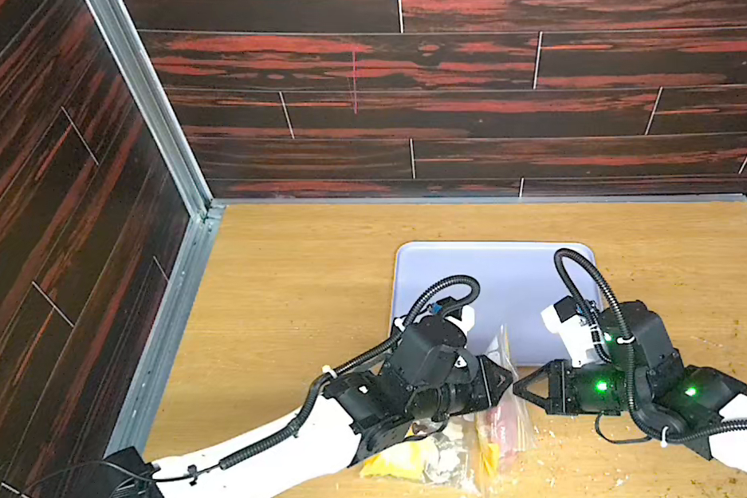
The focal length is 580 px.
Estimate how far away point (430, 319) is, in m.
0.64
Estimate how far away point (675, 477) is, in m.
0.87
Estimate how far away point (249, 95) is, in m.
1.04
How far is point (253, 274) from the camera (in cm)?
110.4
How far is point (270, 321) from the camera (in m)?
1.04
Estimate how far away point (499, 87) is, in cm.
102.2
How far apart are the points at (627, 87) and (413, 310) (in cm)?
64.3
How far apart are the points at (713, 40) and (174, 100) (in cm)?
94.6
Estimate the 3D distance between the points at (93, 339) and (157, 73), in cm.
46.1
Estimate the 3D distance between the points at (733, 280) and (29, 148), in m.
1.15
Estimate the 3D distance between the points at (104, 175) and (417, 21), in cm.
55.3
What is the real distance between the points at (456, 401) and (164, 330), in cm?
66.1
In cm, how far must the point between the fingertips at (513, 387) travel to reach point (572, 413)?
11.7
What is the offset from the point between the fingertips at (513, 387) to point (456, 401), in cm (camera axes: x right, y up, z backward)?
-7.7, 0.6, 10.1
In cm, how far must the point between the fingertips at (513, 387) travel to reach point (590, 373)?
12.9
